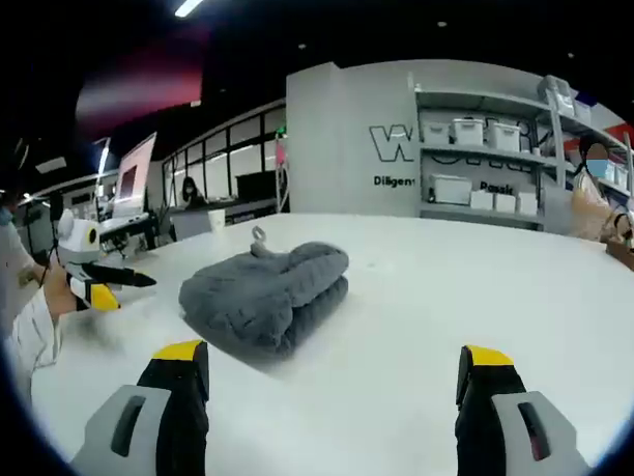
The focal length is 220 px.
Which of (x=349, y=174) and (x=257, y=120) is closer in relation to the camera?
(x=349, y=174)

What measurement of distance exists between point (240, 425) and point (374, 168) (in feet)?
8.908

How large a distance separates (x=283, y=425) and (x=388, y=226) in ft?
2.337

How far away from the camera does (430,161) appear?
2.168 m

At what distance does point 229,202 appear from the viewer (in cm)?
264.2

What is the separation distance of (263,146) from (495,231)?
155.04 inches

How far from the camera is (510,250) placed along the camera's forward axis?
1.357 feet

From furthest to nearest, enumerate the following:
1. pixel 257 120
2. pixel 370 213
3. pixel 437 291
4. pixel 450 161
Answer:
pixel 257 120 → pixel 370 213 → pixel 450 161 → pixel 437 291

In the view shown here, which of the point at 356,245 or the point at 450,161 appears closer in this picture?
the point at 356,245

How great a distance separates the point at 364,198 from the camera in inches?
105.37

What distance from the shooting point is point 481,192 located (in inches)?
63.55

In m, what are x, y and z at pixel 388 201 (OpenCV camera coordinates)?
(0.867, -0.445, 2.536)

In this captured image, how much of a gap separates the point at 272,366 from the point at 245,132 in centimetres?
457.9

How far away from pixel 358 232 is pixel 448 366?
0.545 meters

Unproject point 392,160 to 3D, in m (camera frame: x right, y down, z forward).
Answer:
(0.884, -0.936, 2.397)

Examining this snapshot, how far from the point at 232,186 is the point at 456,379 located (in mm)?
4825

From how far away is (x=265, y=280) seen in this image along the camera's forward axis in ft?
0.796

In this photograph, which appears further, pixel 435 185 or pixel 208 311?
pixel 435 185

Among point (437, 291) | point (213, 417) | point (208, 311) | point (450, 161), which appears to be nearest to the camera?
point (213, 417)

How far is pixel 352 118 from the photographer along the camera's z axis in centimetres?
245.8

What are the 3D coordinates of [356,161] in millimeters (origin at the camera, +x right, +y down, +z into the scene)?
(489, -962, 2597)

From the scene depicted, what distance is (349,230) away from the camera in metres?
0.707

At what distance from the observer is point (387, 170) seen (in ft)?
8.062
